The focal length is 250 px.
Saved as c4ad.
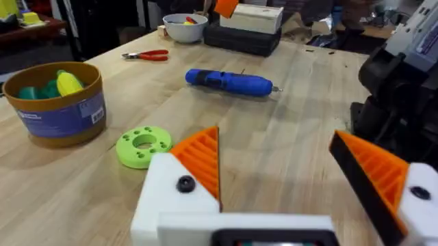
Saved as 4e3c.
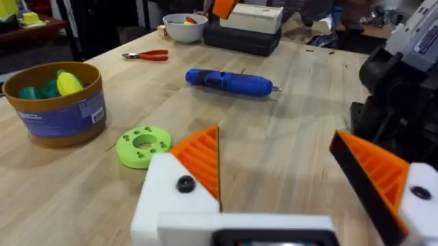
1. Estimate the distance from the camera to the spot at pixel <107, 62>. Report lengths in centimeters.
70.0 cm
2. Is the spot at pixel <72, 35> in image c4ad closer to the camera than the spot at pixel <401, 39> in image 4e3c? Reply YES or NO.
NO
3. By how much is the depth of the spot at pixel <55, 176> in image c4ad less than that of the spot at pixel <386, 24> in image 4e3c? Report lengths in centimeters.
112.0 cm
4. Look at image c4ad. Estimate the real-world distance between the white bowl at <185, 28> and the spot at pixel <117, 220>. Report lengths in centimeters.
64.9 cm
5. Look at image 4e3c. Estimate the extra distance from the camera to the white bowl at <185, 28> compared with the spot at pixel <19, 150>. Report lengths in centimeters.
39.1 cm
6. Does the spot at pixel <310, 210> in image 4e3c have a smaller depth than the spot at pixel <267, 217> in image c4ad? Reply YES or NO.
NO
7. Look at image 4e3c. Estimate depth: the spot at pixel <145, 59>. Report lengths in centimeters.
73.0 cm
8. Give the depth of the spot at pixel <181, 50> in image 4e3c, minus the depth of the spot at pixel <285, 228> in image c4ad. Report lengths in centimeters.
70.5 cm
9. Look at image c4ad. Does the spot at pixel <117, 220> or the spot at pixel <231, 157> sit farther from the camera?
the spot at pixel <231, 157>
